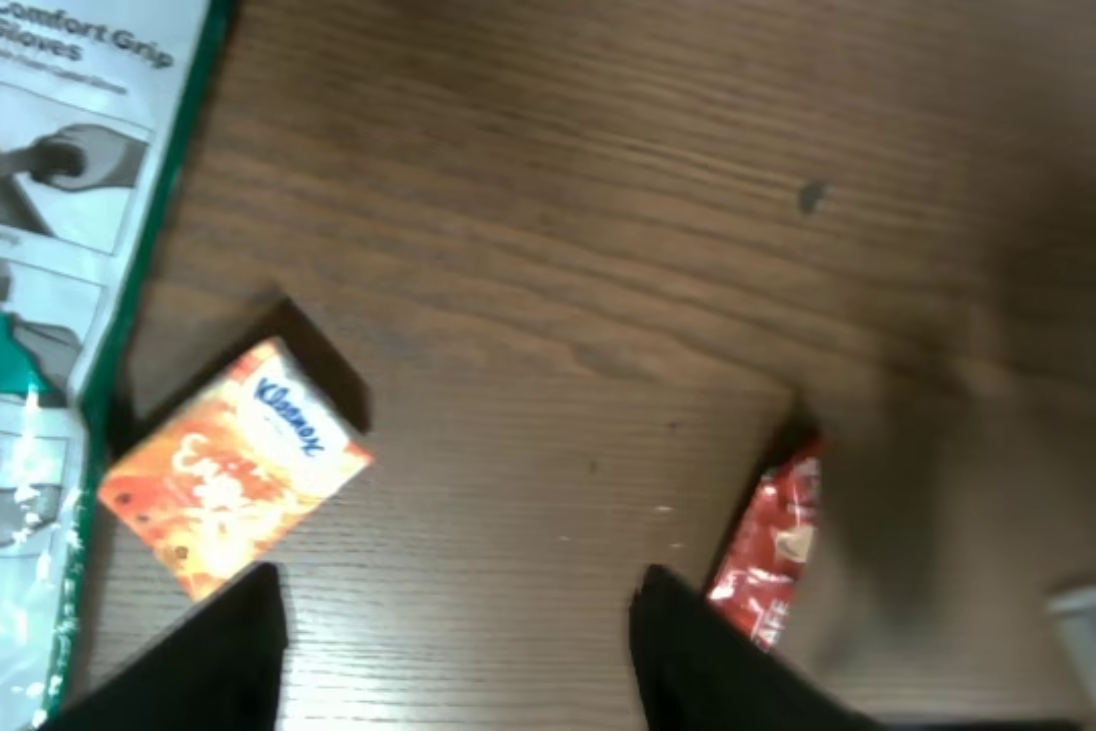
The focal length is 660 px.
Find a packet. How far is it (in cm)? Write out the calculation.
Location: (248, 459)
Endpoints: (149, 543), (322, 396)
Size in pixels = sqrt((322 - 149)**2 + (543 - 396)**2) = 227 px
Actual size ~ 7.0 cm
Depth = focal length * actual size / size in pixels = 660 * 7.0 / 227 = 20.4 cm
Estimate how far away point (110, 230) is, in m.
0.188
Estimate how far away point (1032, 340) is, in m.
0.307
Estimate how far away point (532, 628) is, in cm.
26.7
